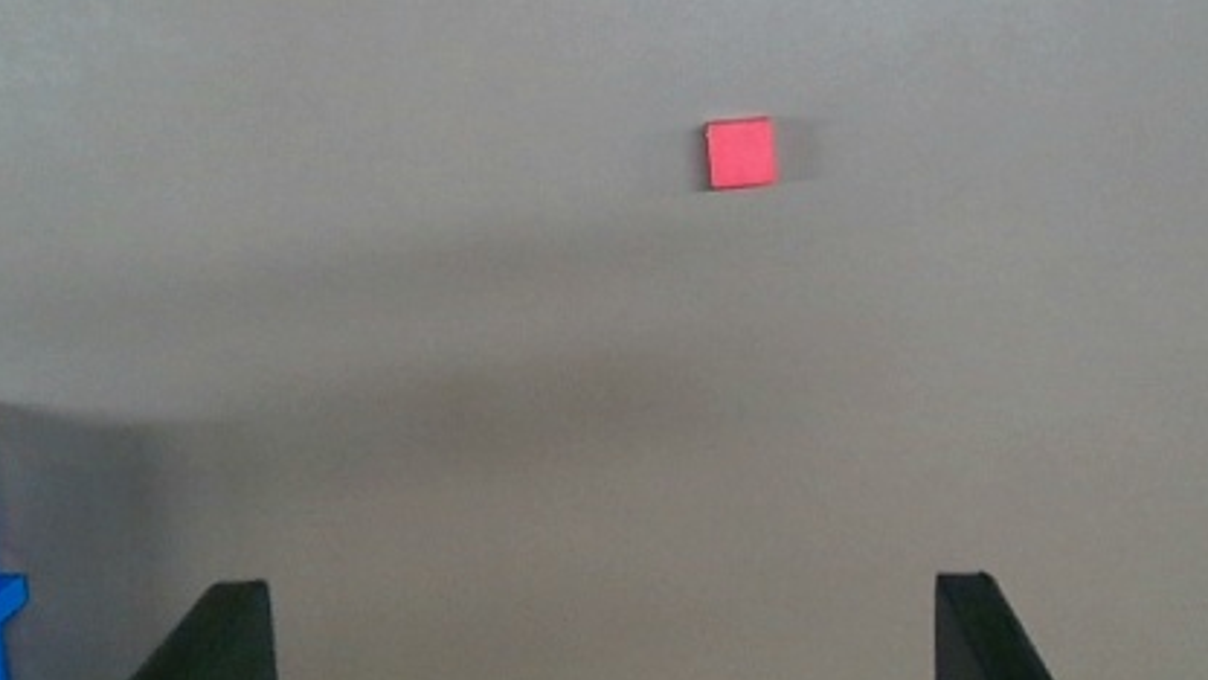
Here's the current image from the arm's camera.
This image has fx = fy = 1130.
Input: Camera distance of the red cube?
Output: ~617 mm
